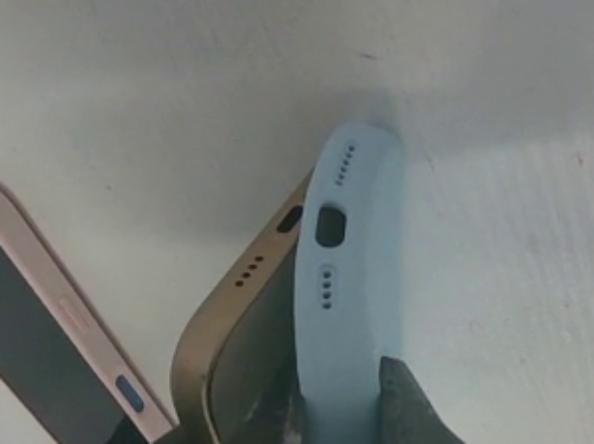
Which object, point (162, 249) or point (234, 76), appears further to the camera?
point (162, 249)

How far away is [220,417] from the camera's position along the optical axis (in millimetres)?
143

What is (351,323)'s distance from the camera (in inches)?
4.92

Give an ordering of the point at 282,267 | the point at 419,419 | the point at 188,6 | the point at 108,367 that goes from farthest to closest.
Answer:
the point at 108,367 → the point at 188,6 → the point at 282,267 → the point at 419,419

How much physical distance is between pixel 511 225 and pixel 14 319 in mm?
193

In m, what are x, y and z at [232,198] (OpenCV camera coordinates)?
(-0.017, -0.006, 0.212)

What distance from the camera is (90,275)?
0.27 meters

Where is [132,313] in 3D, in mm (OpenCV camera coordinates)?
(-57, 32, 273)

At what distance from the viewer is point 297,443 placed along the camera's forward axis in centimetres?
9.9

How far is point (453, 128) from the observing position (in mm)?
167

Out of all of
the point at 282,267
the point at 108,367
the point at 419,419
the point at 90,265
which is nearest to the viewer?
the point at 419,419

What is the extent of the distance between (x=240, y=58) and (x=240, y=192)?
1.60 inches

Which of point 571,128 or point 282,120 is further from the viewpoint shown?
point 282,120

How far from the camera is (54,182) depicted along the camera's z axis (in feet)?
0.80

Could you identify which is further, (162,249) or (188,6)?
(162,249)

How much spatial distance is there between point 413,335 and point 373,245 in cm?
8.0

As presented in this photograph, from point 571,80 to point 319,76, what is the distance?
0.179ft

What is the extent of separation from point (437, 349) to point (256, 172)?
7.0 centimetres

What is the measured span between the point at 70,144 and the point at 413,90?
109mm

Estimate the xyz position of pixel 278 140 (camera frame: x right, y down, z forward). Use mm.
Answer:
(-4, -20, 192)

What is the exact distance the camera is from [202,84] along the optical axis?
7.54 inches

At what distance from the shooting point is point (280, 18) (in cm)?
17.0

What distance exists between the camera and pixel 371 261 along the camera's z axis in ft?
0.46
